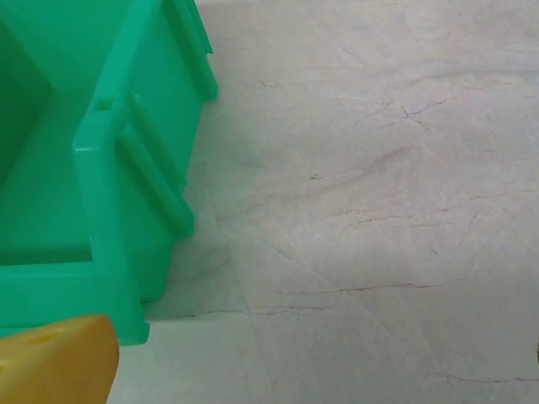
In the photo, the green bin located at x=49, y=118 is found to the left of the gripper.
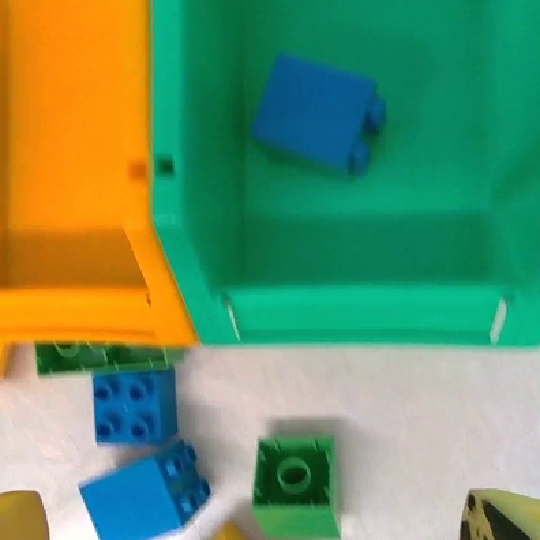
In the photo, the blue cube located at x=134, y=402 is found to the left of the gripper.
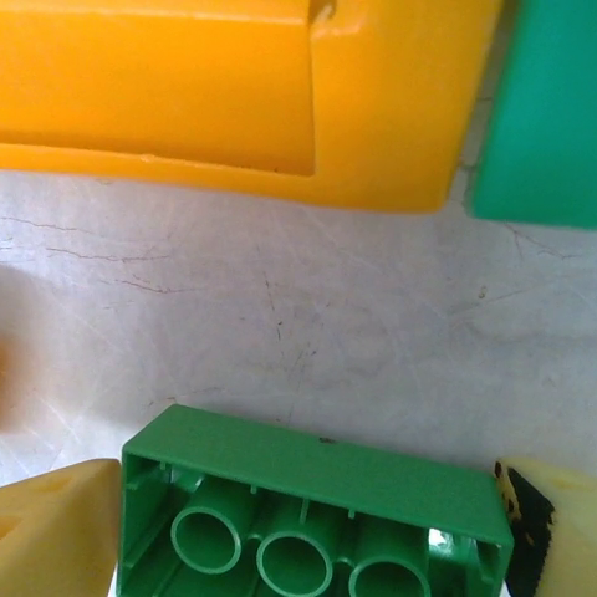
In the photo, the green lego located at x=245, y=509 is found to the left of the gripper.
